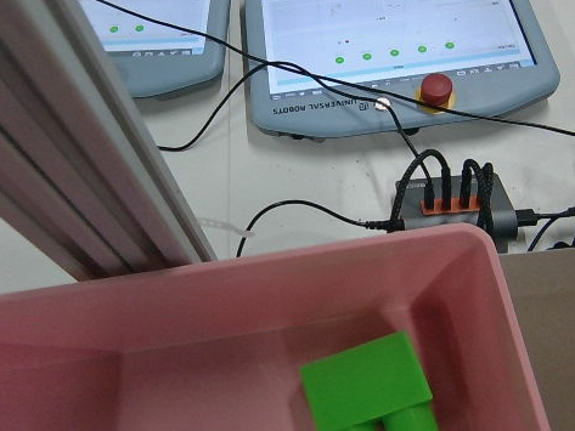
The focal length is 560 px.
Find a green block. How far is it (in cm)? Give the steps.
Location: (371, 403)
Edges: (314, 423), (428, 384)
Span in pixels = √((428 − 314)² + (423 − 384)²) = 120 px
Real span ≈ 6.4 cm
Distance = focal length × real span ÷ span in pixels = 560 × 6.4 ÷ 120 = 29.9 cm
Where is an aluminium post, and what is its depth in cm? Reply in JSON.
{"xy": [50, 119], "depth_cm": 17.5}
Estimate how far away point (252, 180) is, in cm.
54.3
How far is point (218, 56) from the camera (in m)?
0.583
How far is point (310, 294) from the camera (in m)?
0.314
